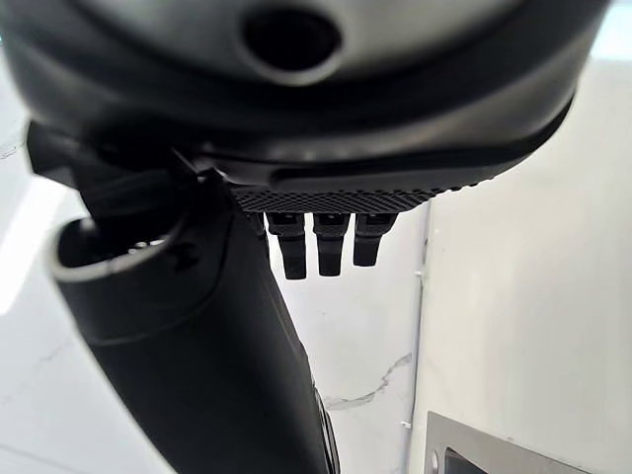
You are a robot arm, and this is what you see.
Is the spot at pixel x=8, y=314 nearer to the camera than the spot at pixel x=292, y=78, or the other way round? The spot at pixel x=292, y=78
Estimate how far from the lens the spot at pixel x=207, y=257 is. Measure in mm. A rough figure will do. 52 millimeters
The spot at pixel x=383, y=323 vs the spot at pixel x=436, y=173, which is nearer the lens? The spot at pixel x=436, y=173
